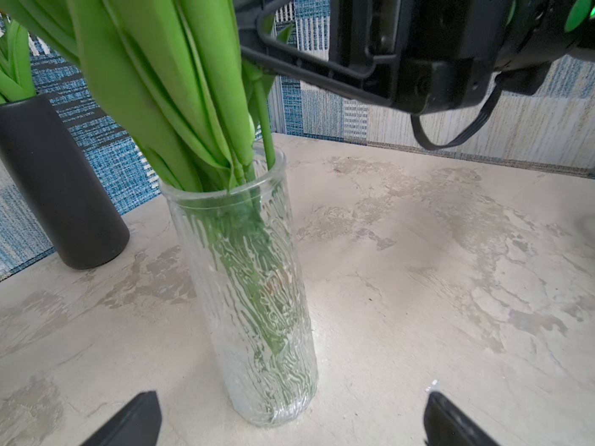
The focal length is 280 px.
**If I wanted my jaws lined up with the black vase at column 52, row 173, how far would I slide sideways?
[a] 290mm left
[b] 290mm right**
a

**Tell me how much farther the gripper must advance to line up with the black vase at column 52, row 173.
[a] 193mm
[b] 296mm
[c] 126mm
[d] 453mm**
b

**In the tool frame, what's the up-or-down component of the offset to the black vase at column 52, row 173 from the tool axis? Roughly is fine.**
3mm up

